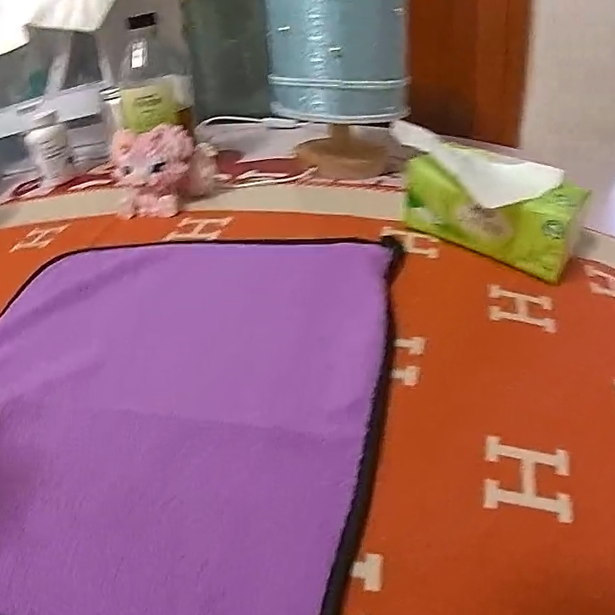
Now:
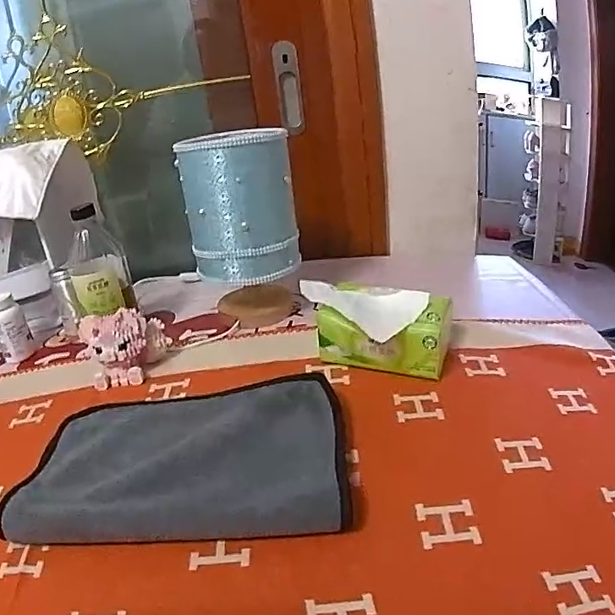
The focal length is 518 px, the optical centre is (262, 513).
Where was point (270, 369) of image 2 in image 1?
[336, 223]
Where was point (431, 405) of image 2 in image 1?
[539, 311]
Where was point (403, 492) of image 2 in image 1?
[474, 414]
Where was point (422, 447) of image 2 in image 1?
[515, 360]
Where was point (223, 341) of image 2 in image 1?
[290, 185]
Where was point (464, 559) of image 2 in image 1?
[540, 541]
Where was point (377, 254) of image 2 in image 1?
[504, 144]
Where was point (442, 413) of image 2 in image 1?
[552, 324]
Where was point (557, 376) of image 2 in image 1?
out of view
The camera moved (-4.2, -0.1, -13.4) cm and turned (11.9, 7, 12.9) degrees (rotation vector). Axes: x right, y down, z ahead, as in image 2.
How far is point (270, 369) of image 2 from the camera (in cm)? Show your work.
Match in image 1: (336, 223)
Lens distortion: too large to triangulate
Depth ≈ 55.6 cm
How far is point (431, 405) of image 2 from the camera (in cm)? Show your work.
Match in image 1: (539, 311)
Lens distortion: too large to triangulate
Depth ≈ 47.8 cm
